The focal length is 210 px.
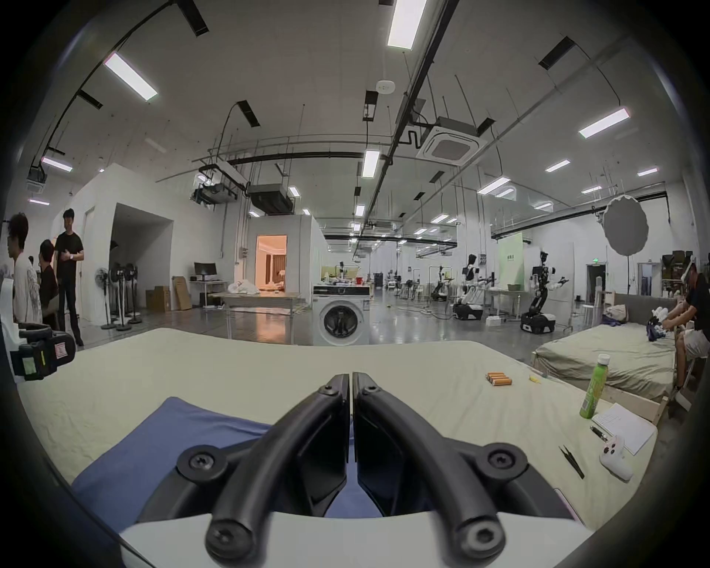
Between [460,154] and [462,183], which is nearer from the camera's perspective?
[460,154]

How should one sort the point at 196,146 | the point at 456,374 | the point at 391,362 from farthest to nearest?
the point at 196,146 > the point at 391,362 > the point at 456,374

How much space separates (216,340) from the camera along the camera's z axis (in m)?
0.972

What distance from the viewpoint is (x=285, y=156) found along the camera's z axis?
417.2cm

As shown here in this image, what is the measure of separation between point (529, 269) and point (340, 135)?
6.400 metres

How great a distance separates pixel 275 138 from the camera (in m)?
5.268

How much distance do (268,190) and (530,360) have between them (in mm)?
6810

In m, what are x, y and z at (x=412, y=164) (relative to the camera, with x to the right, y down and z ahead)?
(2.165, -4.500, 6.893)

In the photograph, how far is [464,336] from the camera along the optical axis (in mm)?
3203

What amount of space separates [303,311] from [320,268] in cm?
303.3

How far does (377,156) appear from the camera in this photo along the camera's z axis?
381.1 cm

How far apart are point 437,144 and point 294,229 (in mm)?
5373

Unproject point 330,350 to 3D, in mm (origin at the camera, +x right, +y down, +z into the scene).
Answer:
(-122, 323, 995)

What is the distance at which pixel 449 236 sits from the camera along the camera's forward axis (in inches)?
338.81

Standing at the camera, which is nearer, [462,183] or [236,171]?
[236,171]

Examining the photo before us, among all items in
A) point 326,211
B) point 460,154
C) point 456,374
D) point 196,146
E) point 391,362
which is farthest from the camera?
point 326,211

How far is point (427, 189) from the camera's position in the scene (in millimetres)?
8570

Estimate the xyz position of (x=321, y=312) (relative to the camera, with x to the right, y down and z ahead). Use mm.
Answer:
(-341, 287, 2122)

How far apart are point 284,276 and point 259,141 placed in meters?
4.687

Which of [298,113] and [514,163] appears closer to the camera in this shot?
[298,113]

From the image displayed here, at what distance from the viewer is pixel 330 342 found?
6.989 ft

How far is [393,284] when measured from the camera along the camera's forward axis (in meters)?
8.192

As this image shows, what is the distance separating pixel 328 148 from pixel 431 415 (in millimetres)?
7133
